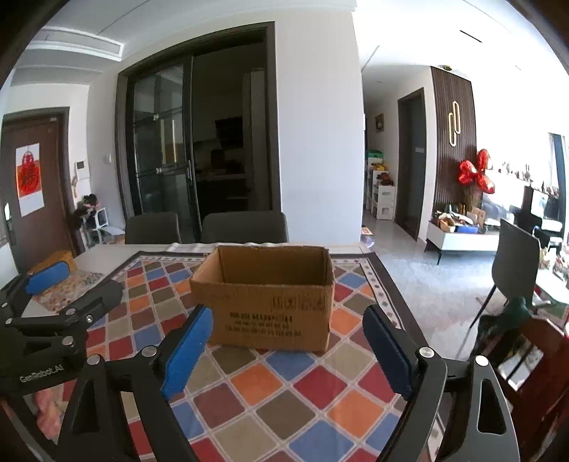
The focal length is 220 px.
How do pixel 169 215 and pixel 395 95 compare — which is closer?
pixel 169 215

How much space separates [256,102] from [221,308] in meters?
1.639

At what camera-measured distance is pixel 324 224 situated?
160.7cm

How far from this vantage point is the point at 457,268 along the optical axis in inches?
75.88

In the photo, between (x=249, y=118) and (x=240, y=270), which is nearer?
(x=240, y=270)

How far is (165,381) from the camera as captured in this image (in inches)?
2.44

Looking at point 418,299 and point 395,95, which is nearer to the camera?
point 418,299

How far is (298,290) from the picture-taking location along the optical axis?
12.16 inches

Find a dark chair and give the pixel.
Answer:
(516, 263)

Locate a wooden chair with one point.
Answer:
(533, 355)

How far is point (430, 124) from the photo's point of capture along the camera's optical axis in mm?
1902

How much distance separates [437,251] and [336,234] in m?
1.443

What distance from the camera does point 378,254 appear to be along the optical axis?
2.342 metres

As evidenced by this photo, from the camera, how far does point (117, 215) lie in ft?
5.609

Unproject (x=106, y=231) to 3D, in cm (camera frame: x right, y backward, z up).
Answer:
(-179.8, -163.0, 13.7)

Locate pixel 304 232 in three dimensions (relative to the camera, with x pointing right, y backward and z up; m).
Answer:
(0.124, -1.641, 0.089)

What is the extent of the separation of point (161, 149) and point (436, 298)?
8.953 ft

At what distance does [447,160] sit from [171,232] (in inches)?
108.18

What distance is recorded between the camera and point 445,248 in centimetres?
192.1
